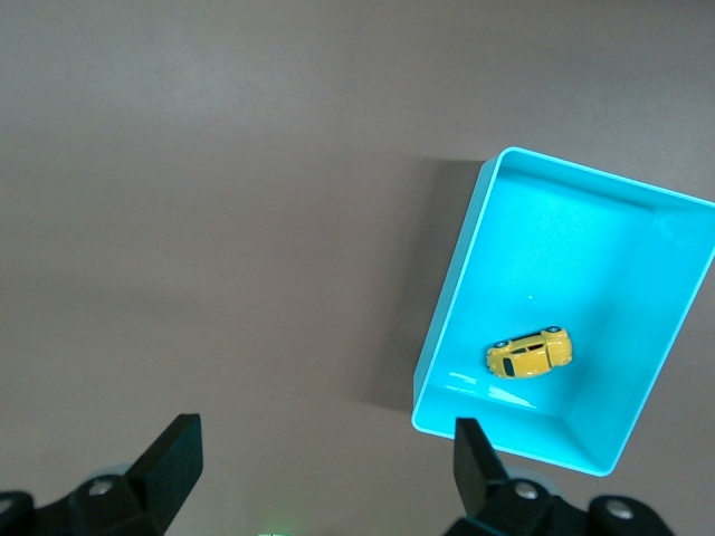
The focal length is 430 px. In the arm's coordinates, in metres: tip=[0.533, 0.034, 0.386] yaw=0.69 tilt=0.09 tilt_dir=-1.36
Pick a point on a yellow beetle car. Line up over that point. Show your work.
Yellow beetle car: at (527, 356)
Going straight down, the gripper lands at: (361, 256)
Offset right in the picture ≈ 0.205 m
Offset up in the picture ≈ -0.119 m
Picture right, in the arm's axes = (cos(yaw), sin(yaw)) = (cos(0.69), sin(0.69)) = (0.771, 0.637)
Picture up, in the arm's axes = (-sin(yaw), cos(yaw)) = (-0.637, 0.771)
Move = offset right * picture right + offset up * picture up = 0.205 * (0.771, 0.637) + (-0.119) * (-0.637, 0.771) = (0.234, 0.039) m
New position = tip + move = (0.533, 0.034) + (0.234, 0.039) = (0.767, 0.073) m
Length of the move = sqrt(0.234^2 + 0.039^2) = 0.237 m
Lined up before the move (within 0.02 m)? 0.237 >= 0.02, so no
